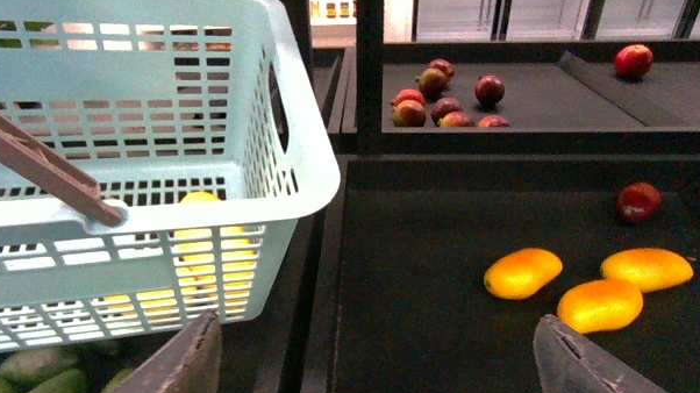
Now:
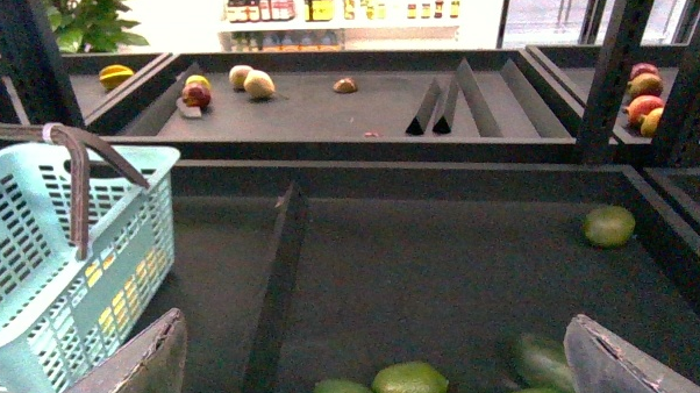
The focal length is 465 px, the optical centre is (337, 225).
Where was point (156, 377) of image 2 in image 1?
on the gripper
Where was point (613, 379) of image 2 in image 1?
on the gripper
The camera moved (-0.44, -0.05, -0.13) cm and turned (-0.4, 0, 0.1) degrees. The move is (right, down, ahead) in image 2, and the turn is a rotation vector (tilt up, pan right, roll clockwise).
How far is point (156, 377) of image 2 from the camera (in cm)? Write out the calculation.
Match in image 1: it moves with the camera, so can't triangulate
Depth ≈ 8.4 cm
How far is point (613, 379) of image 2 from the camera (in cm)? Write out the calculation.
Match in image 1: it moves with the camera, so can't triangulate
Depth ≈ 8.4 cm
